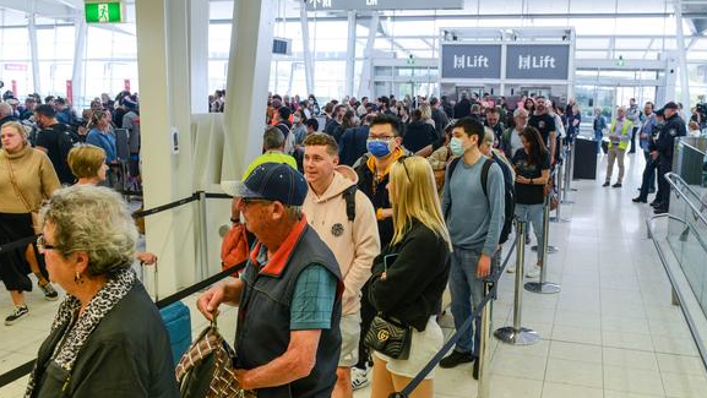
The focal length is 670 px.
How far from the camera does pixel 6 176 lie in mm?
5995

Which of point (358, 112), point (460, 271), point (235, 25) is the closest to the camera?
point (460, 271)

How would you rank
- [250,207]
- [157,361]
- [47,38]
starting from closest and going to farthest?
[157,361], [250,207], [47,38]

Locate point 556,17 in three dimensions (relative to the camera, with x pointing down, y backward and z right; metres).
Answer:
(-7.27, -26.84, 8.15)

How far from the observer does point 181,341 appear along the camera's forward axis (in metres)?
3.40

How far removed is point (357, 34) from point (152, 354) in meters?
27.9

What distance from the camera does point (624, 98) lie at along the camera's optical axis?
27.5m

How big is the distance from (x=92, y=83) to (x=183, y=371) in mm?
32342

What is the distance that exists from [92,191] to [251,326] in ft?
2.16

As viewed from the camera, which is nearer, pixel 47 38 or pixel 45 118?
pixel 45 118

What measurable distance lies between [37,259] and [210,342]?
5.20m

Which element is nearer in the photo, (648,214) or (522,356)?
(522,356)

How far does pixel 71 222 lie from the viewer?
1.81 meters

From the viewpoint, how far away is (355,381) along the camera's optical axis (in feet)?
15.6

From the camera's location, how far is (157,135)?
6.68 meters

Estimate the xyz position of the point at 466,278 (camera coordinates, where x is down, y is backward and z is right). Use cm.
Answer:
(58, -493, 83)

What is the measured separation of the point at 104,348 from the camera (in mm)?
1665

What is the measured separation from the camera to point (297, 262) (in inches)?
85.6

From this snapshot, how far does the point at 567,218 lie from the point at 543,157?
4520 millimetres

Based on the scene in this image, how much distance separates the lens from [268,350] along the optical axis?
2171 millimetres

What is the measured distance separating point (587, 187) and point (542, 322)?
951 cm

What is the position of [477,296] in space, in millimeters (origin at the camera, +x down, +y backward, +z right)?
(709, -4868, 896)
